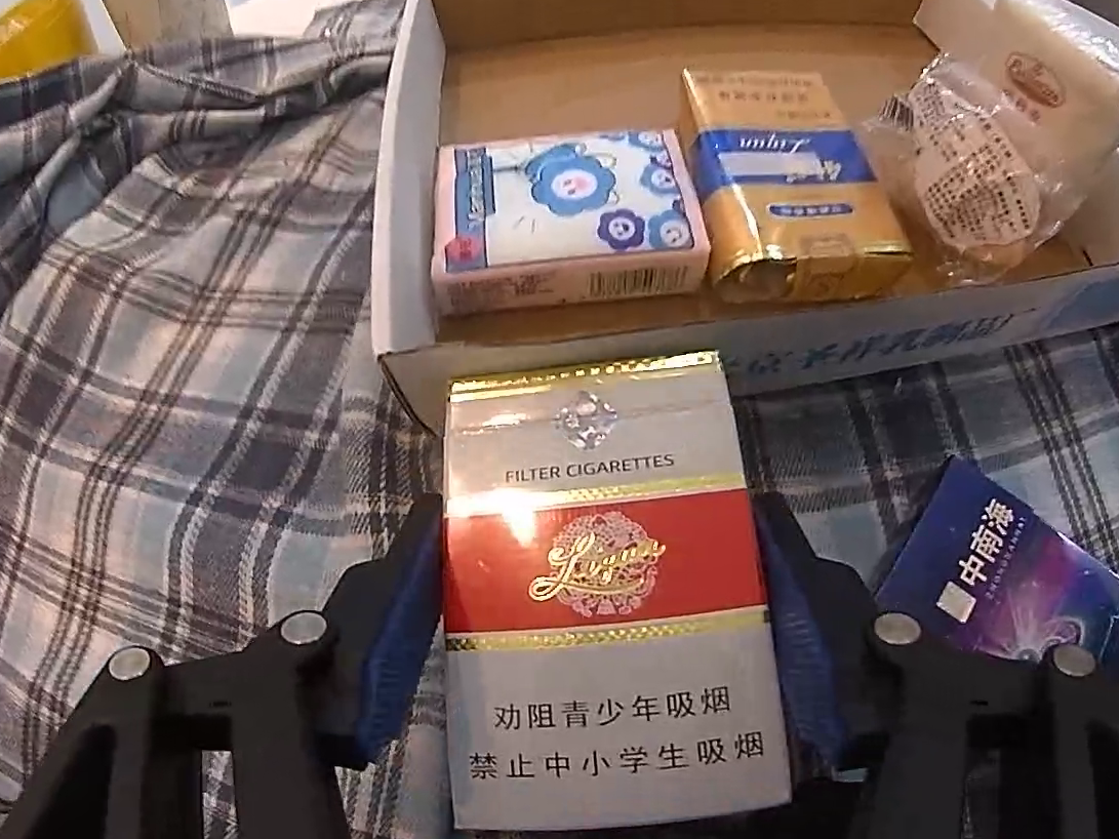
For this image, determine the depth of the red-and-white cigarette pack at (600, 573). I need it in centimeters. Answer: 10cm.
Farther one, the plaid shirt or the white wrapped bar? Answer: The plaid shirt.
Which is farther from the spot the photo was taken from, the open cardboard box or the blue-purple cigarette pack at (1041, 585)? Answer: The open cardboard box.
What's the actual width across the flowered tissue pack at (563, 221)? I need it in centimeters. Answer: 7cm.
how far away is the wrapped snack from the camera in this shot
I need it in centimeters. Answer: 15cm.
